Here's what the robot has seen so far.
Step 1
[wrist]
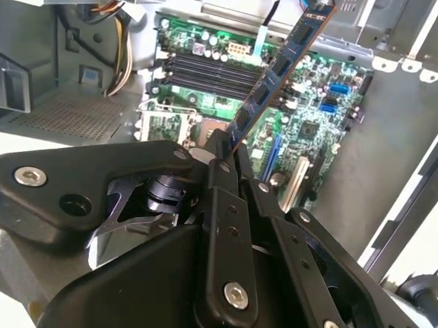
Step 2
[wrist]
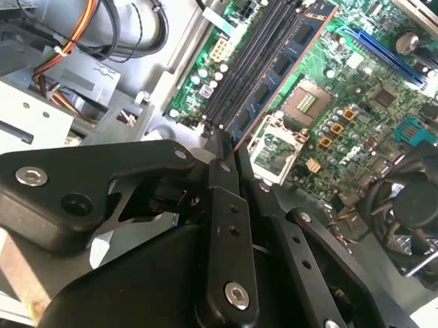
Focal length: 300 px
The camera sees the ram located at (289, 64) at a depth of 14.1 cm.
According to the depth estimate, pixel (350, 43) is 28.2 cm from the camera.
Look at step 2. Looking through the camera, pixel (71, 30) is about 27.6 cm away.
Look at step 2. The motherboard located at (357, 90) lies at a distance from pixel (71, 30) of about 28.6 cm.
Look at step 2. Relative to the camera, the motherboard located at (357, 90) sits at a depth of 30.5 cm.
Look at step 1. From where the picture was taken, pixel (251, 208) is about 11.0 cm away.
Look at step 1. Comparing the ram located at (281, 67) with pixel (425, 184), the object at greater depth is pixel (425, 184).
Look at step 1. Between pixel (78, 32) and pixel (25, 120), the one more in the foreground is pixel (25, 120).
